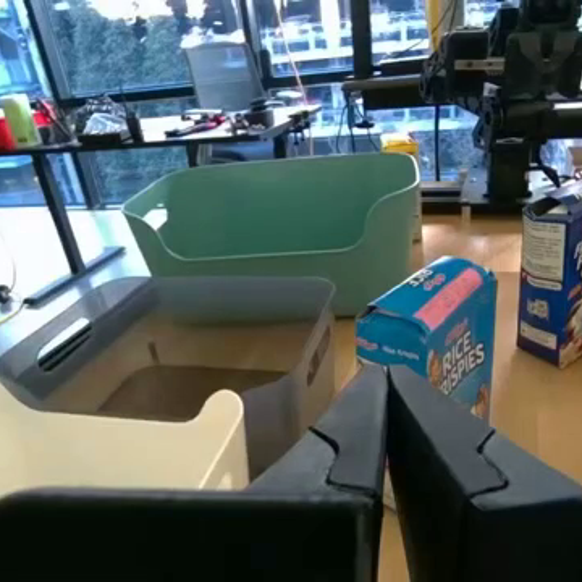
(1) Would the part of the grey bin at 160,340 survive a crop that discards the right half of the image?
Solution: yes
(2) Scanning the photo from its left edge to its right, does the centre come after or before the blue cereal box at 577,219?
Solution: before
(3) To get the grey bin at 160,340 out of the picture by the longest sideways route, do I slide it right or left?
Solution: right
